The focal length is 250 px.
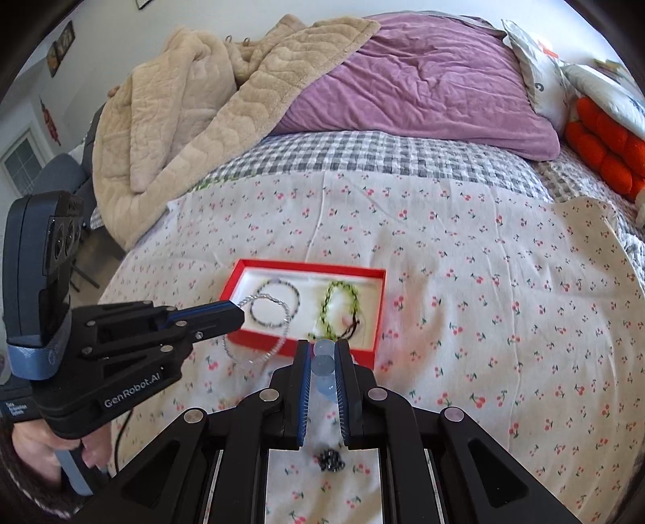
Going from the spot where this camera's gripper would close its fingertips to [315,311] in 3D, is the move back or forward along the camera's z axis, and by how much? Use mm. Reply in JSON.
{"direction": "forward", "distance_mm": 130}

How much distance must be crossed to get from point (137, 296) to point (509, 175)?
2.482 feet

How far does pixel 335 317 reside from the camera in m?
0.252

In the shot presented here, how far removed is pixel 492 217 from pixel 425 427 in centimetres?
36.3

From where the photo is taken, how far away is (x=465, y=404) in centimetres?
19.5

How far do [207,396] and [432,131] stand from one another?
2.138 ft

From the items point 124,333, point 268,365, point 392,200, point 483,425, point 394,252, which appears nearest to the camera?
point 124,333

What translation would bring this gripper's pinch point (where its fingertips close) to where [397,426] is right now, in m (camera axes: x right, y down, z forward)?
(0.021, 0.006, -0.067)

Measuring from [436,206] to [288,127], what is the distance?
1.440 ft

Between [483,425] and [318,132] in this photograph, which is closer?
[483,425]

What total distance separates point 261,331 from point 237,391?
8.8 centimetres

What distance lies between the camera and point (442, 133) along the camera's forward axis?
446 mm

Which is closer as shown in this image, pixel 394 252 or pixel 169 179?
pixel 394 252

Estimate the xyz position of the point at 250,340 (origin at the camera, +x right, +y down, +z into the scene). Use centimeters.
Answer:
(-8.0, 6.2, 25.8)

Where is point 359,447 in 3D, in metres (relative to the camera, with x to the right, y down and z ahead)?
(0.011, 0.052, 0.065)

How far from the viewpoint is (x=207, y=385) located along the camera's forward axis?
0.258m

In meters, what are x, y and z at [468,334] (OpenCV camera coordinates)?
(0.160, 0.057, 0.237)

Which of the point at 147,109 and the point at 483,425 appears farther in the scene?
the point at 147,109

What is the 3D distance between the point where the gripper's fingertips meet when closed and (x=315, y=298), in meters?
0.141

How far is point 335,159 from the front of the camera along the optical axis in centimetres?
41.7

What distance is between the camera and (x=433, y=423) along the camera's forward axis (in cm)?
6.7

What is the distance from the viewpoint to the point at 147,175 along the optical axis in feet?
1.790

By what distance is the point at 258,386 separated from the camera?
0.820ft

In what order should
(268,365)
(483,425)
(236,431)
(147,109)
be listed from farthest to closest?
(147,109)
(268,365)
(483,425)
(236,431)

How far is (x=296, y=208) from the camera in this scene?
401mm

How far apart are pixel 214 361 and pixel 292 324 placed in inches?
4.58

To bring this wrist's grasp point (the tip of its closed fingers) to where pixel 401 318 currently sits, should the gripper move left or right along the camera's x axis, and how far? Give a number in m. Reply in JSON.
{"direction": "right", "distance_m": 0.088}
